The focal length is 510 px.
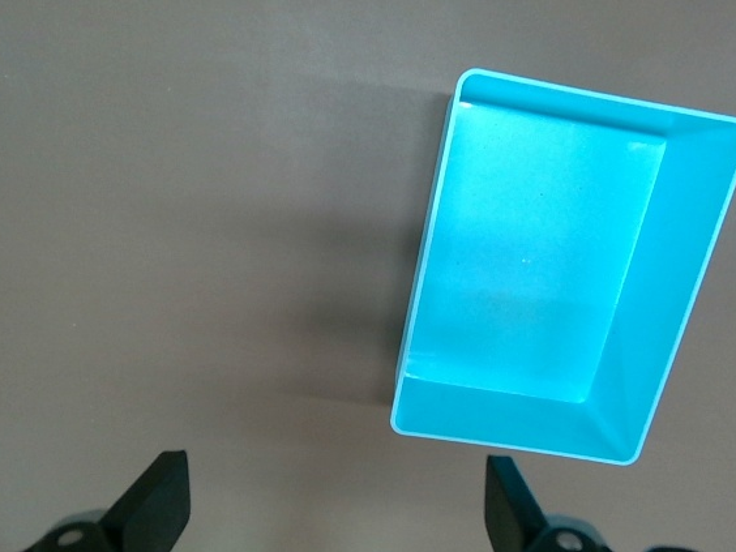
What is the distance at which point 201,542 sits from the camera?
2.000 feet

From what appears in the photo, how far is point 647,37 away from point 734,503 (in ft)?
1.779

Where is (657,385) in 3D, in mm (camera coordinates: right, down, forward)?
(262, 99, 449)

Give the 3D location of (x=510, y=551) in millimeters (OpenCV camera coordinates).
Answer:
(34, 65, 118)

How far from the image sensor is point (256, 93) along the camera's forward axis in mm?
479

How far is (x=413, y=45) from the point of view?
0.468m

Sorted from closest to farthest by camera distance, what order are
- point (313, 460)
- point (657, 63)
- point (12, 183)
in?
point (657, 63)
point (12, 183)
point (313, 460)

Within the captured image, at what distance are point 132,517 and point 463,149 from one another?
44.1cm

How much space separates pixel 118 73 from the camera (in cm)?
47.5

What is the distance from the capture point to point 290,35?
1.530 ft

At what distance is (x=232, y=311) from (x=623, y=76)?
1.473 feet

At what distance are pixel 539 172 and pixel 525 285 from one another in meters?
0.115

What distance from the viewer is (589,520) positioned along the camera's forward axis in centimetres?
59.8

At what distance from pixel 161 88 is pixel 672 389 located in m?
0.620

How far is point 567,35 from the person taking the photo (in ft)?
1.522

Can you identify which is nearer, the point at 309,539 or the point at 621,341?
the point at 621,341

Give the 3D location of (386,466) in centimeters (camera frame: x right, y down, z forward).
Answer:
(2.2, 22.1, 58.1)

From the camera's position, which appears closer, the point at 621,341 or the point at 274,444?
the point at 621,341

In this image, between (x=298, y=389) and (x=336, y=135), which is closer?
(x=336, y=135)

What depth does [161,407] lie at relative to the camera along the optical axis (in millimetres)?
563

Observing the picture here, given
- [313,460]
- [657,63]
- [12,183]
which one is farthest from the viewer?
[313,460]

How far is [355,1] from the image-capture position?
459 millimetres

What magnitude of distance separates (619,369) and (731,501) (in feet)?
0.868
